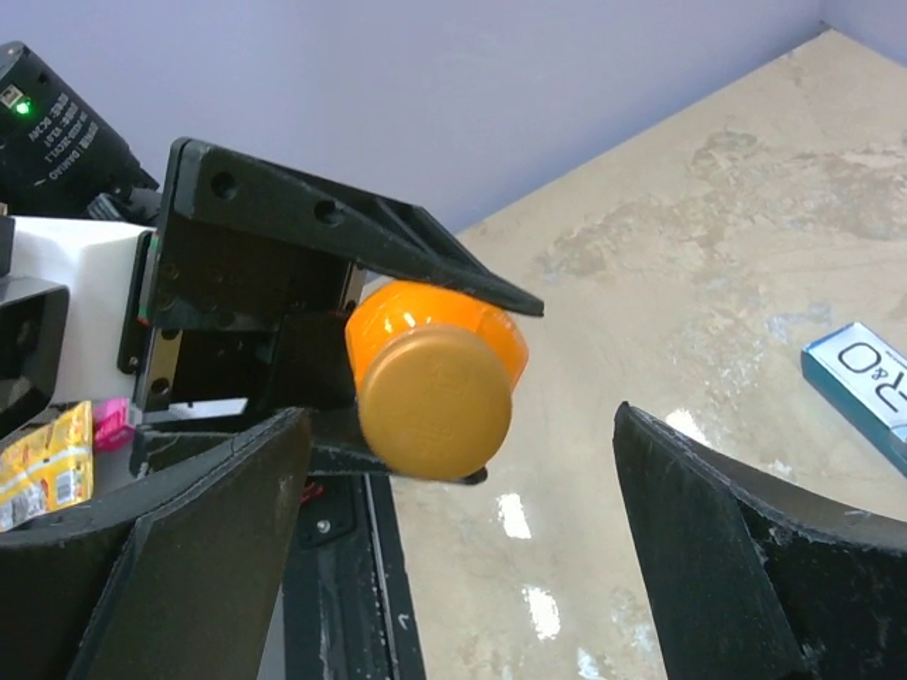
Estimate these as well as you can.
From this photo, how wide is the brownish cap @ (435, 388)?
Answer:
3.8 cm
